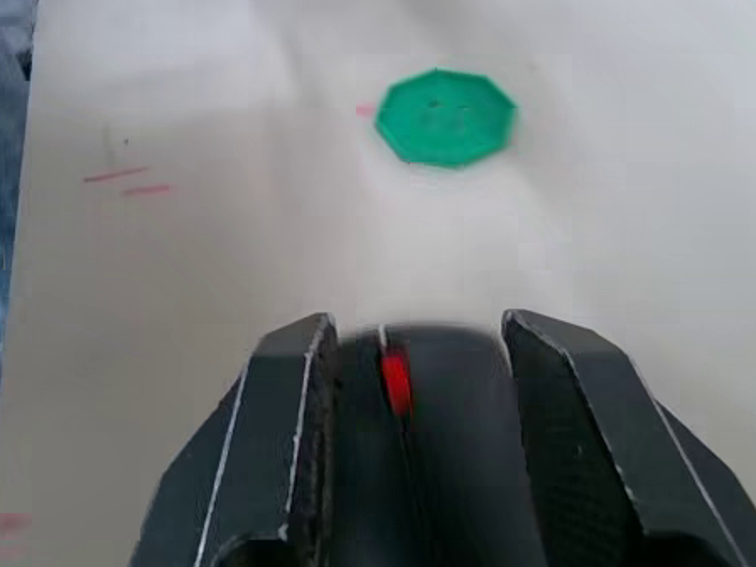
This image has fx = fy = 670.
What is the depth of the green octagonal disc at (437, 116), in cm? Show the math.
Real size ≈ 4.6 cm
Endpoints: (380, 108), (510, 128)
Apparent size = √((510 − 380)² + (128 − 108)²) = 132 px
Distance from the camera = focal length × real size / apparent size = 670 × 4.6 / 132 = 23.3 cm
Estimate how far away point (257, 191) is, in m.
0.23
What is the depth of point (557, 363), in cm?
7.5
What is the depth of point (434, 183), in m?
0.22
